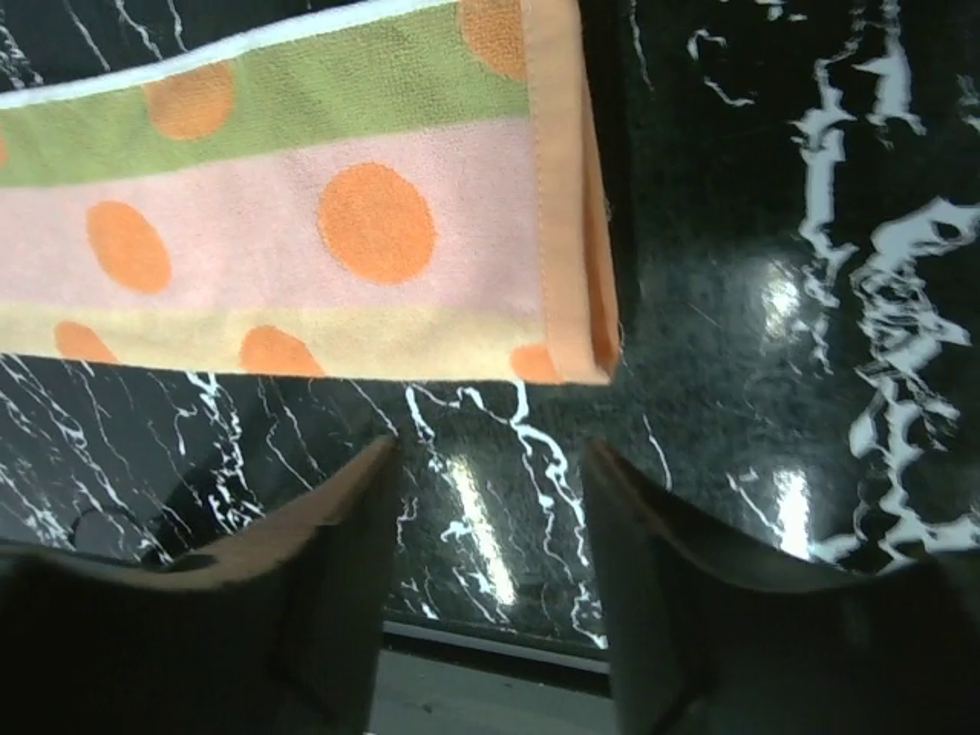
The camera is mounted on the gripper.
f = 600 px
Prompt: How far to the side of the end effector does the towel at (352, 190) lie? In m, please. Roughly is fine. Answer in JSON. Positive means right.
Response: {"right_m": -0.05}

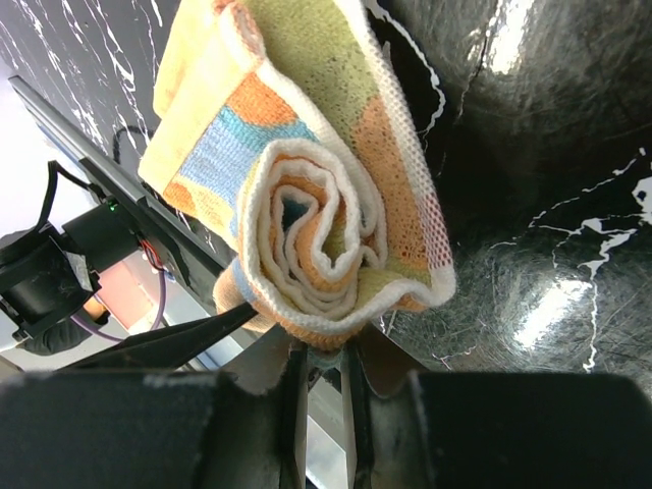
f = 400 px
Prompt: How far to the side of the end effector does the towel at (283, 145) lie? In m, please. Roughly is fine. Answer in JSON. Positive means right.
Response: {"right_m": -0.01}

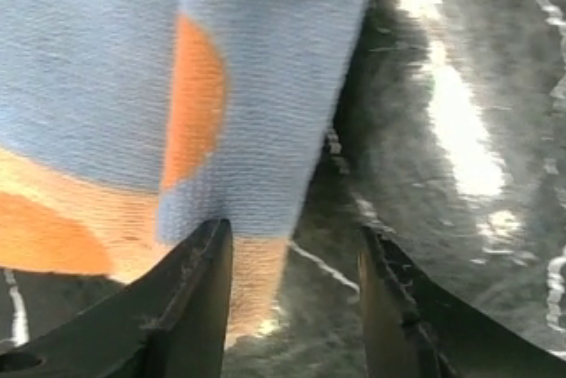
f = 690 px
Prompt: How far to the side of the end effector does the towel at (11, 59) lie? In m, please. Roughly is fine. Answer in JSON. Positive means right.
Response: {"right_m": -0.06}

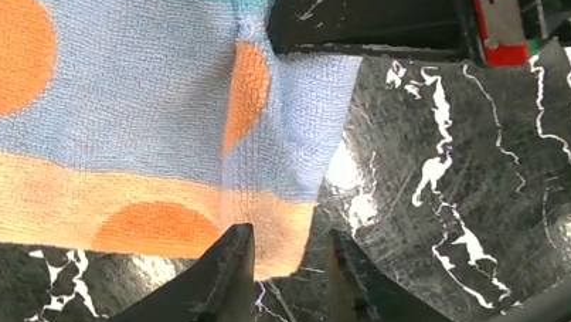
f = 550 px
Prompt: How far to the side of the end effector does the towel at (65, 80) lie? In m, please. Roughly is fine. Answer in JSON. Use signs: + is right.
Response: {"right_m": -0.07}

